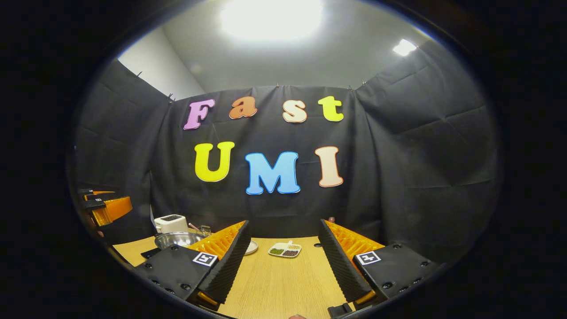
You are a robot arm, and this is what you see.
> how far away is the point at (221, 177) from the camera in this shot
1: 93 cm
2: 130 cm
1
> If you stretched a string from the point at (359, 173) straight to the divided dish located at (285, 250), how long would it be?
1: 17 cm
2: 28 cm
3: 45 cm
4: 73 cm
4
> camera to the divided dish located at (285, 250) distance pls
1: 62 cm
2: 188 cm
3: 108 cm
1
